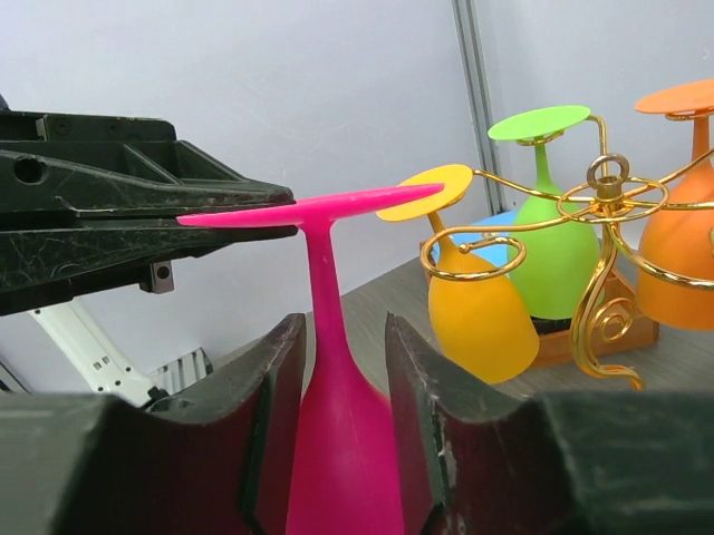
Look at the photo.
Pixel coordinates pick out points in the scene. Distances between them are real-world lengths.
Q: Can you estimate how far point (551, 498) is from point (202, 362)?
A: ~0.864 metres
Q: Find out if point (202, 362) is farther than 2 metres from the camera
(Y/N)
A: N
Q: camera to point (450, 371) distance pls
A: ~0.093 metres
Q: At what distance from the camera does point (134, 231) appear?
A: ~0.142 metres
